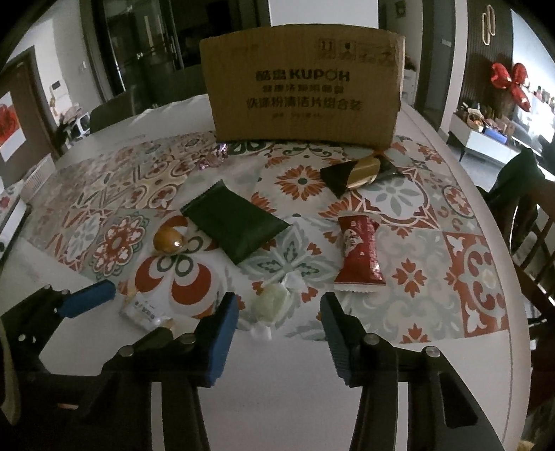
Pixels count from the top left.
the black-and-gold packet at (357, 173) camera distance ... 20 centimeters
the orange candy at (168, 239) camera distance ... 16 centimeters
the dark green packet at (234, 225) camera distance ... 17 centimeters
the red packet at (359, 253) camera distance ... 13 centimeters
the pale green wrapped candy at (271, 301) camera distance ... 13 centimeters
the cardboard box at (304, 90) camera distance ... 21 centimeters
